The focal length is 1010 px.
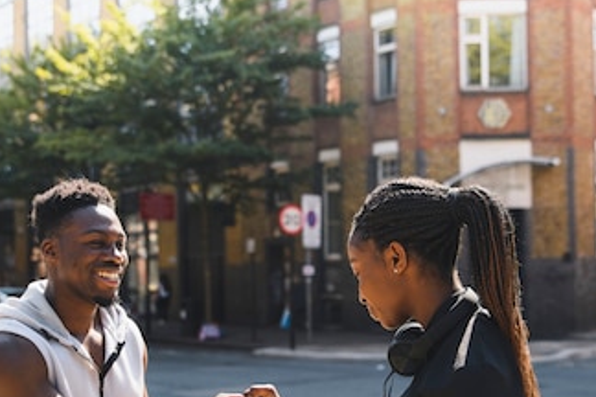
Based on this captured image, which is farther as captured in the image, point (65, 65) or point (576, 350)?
point (65, 65)

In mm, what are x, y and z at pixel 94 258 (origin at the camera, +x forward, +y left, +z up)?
(2653, 532, -157)

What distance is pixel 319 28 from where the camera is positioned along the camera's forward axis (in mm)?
27204

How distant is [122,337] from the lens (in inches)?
109

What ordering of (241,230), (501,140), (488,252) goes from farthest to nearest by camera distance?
1. (241,230)
2. (501,140)
3. (488,252)

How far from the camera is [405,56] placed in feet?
84.2

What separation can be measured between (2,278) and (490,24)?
29.2 metres

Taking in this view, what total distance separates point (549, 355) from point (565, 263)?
545 centimetres

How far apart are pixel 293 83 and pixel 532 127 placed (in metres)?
7.28

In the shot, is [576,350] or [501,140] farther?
[501,140]

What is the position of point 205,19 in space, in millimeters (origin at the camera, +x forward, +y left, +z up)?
(26355, 2383, 4593)

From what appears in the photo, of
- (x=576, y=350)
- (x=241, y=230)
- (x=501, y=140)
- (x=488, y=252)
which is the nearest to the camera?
(x=488, y=252)

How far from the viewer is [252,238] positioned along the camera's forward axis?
98.3 feet

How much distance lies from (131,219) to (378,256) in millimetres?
34944

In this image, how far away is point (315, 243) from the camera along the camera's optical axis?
68.0 ft

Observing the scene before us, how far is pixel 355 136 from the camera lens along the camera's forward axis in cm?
2673

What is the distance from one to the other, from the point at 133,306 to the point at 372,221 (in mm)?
34455

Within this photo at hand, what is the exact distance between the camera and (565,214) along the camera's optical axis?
24313 millimetres

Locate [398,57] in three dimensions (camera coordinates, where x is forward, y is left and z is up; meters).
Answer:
(25.94, -2.55, 3.56)

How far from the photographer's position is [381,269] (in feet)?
7.24

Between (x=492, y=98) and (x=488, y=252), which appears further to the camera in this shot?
(x=492, y=98)

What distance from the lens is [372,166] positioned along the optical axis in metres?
26.3

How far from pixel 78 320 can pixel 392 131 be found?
23561 millimetres
